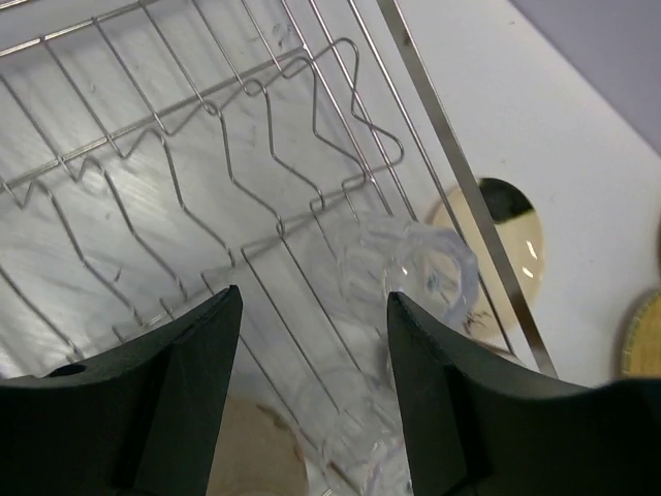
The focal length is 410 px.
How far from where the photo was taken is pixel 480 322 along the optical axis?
39.4cm

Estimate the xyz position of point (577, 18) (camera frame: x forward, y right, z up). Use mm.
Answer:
(391, 243, 227)

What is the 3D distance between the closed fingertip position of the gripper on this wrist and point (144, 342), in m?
0.07

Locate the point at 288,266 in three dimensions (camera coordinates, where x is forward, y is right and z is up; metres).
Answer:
(0.319, -0.032, -0.012)

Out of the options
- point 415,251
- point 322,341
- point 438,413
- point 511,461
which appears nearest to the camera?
point 511,461

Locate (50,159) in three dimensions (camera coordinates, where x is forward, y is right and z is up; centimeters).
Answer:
(25.0, -17.4, 5.7)

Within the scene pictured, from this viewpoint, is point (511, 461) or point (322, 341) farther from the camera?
point (322, 341)

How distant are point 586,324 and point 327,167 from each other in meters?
0.37

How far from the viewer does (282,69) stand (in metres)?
0.31

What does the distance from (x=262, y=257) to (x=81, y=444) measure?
0.25m

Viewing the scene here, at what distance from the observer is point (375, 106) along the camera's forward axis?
0.34m

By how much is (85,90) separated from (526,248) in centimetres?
40.6

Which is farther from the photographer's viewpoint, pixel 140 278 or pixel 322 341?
pixel 322 341

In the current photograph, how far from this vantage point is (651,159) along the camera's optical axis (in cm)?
51.7

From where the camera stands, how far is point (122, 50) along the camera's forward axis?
263 mm

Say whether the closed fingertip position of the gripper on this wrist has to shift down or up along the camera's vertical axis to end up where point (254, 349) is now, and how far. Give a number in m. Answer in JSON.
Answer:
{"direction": "down", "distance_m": 0.058}

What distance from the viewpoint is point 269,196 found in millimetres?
309

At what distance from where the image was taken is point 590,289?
1.564 feet

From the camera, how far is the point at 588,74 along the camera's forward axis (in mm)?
448

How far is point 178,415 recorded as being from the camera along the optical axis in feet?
0.30

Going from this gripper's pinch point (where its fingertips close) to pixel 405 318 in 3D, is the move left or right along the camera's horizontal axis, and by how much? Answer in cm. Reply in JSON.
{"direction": "right", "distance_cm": 2.8}

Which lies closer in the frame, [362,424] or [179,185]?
[179,185]

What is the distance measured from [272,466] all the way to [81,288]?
0.17 metres

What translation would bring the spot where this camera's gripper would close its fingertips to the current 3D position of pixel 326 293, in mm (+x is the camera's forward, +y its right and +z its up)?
(184, 4, -18)

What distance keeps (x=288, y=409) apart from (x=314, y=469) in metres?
0.06

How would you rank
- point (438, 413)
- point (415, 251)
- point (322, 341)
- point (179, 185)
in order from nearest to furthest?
point (438, 413) → point (415, 251) → point (179, 185) → point (322, 341)

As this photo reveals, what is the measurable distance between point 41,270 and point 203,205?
0.355 ft
